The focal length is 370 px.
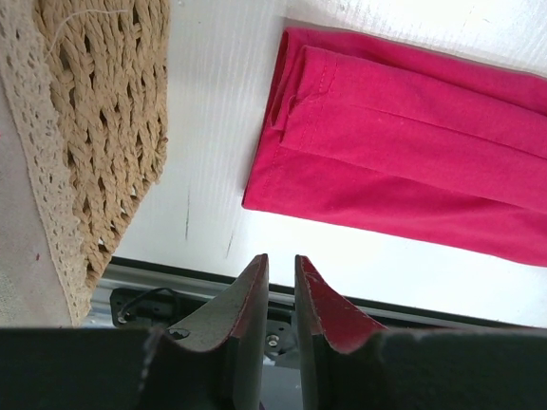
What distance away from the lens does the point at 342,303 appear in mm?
91

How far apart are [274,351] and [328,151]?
11.68 inches

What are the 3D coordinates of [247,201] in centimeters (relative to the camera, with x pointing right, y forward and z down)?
(-2.0, 29.6, -0.3)

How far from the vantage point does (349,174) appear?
275mm

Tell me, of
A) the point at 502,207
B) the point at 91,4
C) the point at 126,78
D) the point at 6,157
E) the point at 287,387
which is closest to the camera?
the point at 6,157

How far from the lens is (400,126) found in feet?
0.798

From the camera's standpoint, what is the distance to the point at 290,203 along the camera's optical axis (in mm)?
296

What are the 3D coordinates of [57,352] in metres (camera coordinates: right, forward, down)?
(-0.018, 0.032, 0.013)

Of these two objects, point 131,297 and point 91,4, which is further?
point 131,297

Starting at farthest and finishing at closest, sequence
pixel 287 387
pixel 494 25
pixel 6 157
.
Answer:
1. pixel 287 387
2. pixel 494 25
3. pixel 6 157

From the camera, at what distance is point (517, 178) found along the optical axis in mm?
261

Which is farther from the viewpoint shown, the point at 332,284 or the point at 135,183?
the point at 332,284

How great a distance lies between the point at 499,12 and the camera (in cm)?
21.0

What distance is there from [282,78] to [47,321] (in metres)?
0.176

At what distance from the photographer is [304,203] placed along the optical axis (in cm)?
29.5

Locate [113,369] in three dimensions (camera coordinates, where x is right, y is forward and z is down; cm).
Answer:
(-1.3, 3.0, 1.4)

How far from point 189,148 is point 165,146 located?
0.017 meters

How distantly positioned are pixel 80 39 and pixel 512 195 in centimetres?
28.7

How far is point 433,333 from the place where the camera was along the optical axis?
0.032 metres

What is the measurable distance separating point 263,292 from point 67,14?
0.110 metres

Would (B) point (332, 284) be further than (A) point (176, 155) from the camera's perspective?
Yes

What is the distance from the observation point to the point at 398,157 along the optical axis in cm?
25.7

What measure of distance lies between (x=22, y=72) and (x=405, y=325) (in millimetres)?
410
